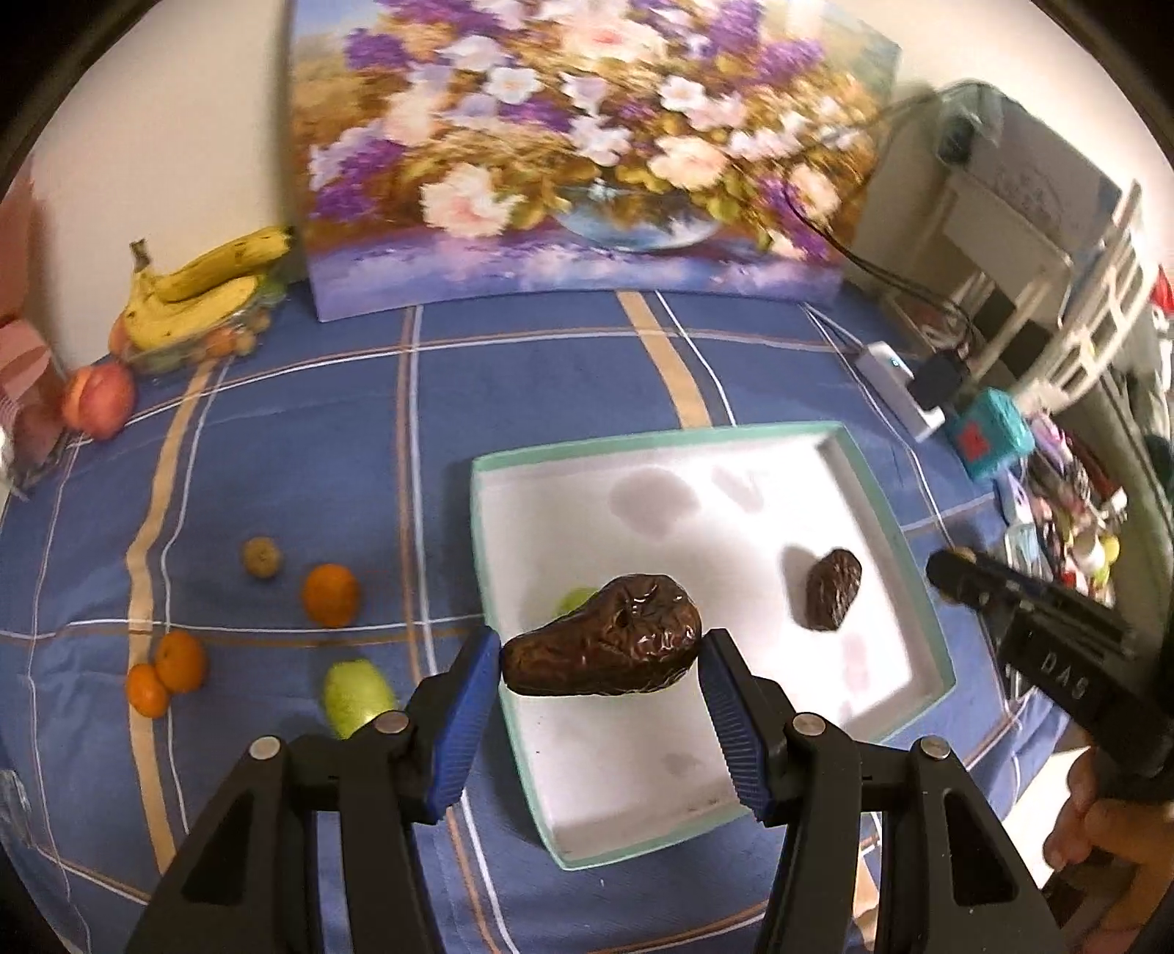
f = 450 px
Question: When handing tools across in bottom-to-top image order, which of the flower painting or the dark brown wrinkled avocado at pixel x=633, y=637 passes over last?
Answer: The flower painting

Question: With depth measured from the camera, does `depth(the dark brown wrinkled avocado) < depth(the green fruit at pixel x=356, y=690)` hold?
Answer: Yes

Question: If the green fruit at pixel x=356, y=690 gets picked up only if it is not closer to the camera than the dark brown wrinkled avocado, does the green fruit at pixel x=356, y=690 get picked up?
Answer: Yes

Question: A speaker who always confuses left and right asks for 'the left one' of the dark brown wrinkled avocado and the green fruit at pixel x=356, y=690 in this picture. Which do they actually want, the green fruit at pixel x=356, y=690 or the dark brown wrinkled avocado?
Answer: The dark brown wrinkled avocado

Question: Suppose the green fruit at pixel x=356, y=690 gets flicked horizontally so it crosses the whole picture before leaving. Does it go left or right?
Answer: Right

